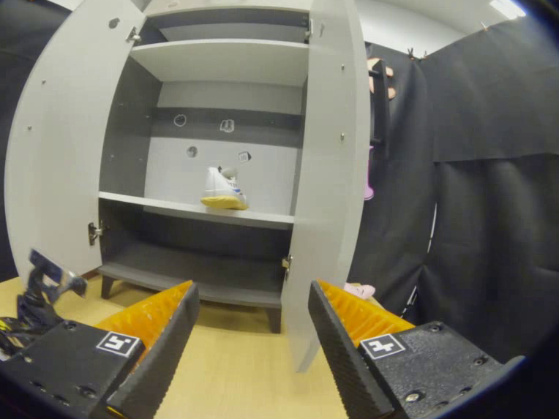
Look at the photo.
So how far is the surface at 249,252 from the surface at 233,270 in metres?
0.139 metres
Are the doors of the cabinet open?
Yes, the cabinet doors are open.
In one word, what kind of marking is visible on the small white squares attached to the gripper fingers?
Fiducial
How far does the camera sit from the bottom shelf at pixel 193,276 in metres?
0.510 metres
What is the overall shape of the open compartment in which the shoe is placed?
Roughly rectangular
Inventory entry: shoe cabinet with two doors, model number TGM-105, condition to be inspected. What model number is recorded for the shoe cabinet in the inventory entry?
TGM-105
